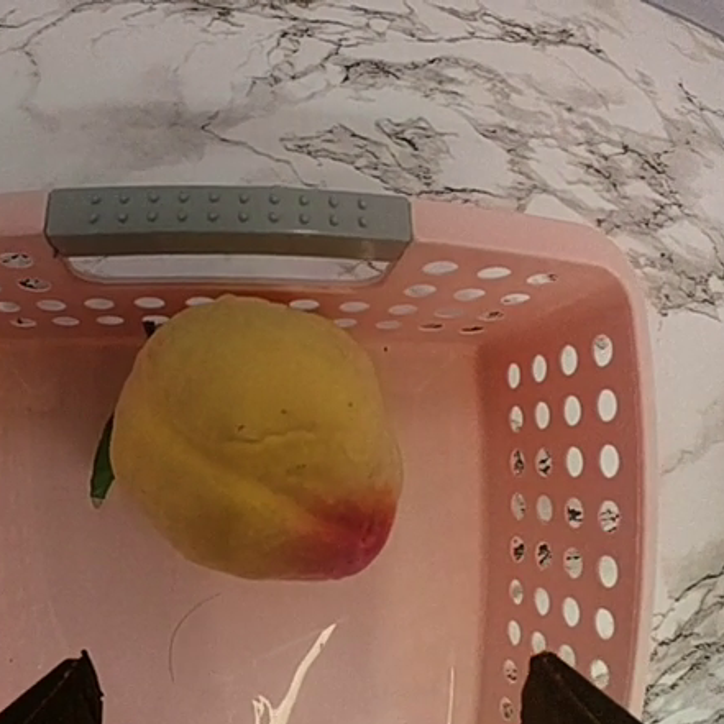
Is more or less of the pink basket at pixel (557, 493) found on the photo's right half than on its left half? more
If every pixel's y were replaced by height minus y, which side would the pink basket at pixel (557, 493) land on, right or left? right
